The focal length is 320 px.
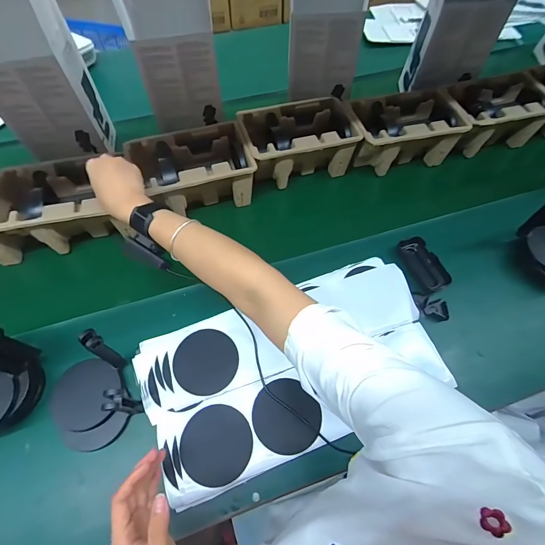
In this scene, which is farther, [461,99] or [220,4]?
[220,4]

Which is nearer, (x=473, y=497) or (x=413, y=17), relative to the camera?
(x=473, y=497)

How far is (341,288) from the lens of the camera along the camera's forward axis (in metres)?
0.536

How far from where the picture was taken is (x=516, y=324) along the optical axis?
0.747 meters

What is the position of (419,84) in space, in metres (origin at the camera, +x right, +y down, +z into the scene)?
(0.376, -0.481, 0.810)

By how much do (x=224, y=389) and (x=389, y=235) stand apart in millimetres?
401

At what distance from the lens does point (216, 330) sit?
0.494 meters

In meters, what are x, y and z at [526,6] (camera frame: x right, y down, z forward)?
(0.900, -0.942, 1.125)

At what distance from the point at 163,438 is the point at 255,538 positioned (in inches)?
9.06

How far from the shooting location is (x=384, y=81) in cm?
95.7

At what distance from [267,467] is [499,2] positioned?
39.45 inches

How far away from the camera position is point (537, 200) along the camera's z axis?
1.806ft

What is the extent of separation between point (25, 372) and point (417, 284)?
648 mm

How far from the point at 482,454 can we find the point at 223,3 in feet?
6.315

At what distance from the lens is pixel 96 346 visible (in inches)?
16.23

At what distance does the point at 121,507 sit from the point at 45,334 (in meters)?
0.321

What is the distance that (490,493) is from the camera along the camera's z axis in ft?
0.572

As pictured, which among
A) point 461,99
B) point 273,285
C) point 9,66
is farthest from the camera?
point 461,99

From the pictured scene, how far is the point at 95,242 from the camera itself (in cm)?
63.7

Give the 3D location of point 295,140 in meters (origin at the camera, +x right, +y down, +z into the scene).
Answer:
(0.046, -0.258, 0.618)

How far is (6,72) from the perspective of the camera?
0.530 metres

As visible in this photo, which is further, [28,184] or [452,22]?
[452,22]

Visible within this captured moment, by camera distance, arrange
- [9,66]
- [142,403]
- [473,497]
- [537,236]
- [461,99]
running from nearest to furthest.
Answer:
[473,497] < [142,403] < [9,66] < [537,236] < [461,99]
